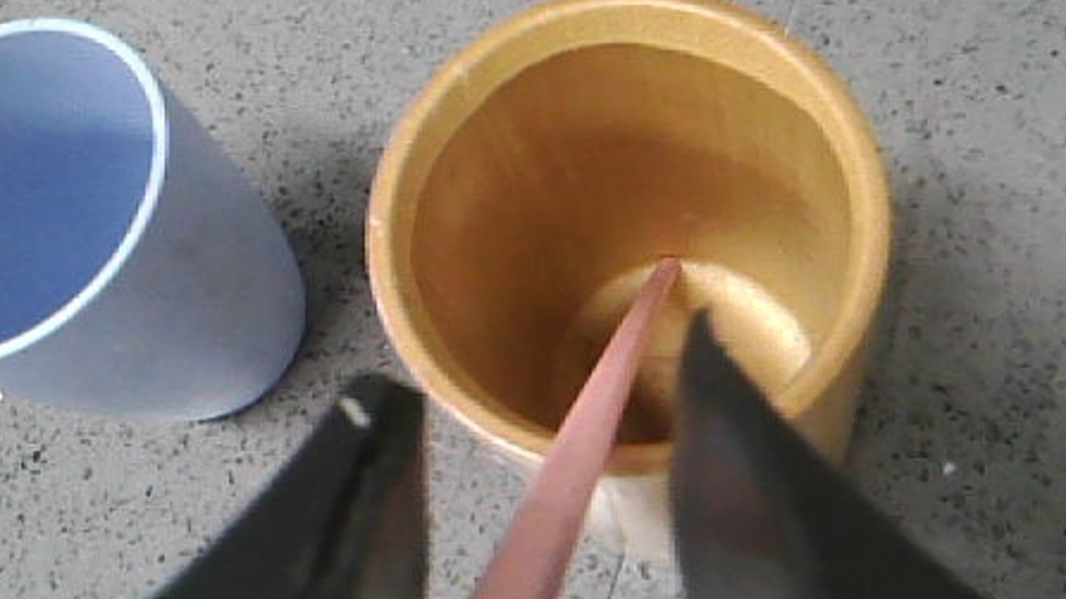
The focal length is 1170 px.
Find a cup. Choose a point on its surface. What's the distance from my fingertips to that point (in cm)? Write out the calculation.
Where the fingertips would meet: at (549, 452), depth ≈ 11.7 cm
Cup: at (41, 235), depth ≈ 30.1 cm
Ahead = object depth − fingertip depth = 30.1 − 11.7 = 18.4 cm
Right of the fingertips ≈ -12.5 cm
Down from the fingertips ≈ -0.5 cm
Distance = √(ahead² + right² + down²) = √(18.4² + (-12.5)² + (-0.5)²) = 22.2 cm
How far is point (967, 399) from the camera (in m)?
0.28
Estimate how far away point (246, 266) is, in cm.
27.6
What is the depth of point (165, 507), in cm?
31.6
